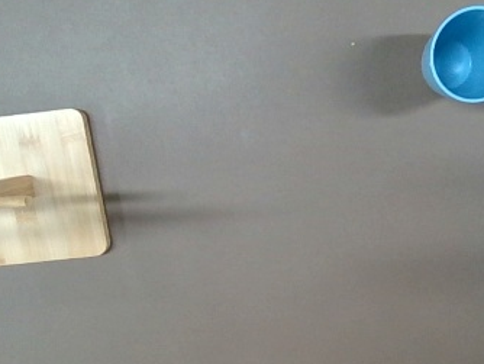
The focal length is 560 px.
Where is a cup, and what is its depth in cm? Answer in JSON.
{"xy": [471, 60], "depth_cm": 57.5}
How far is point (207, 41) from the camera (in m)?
0.581
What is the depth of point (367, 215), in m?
0.618
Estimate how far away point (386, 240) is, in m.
0.624
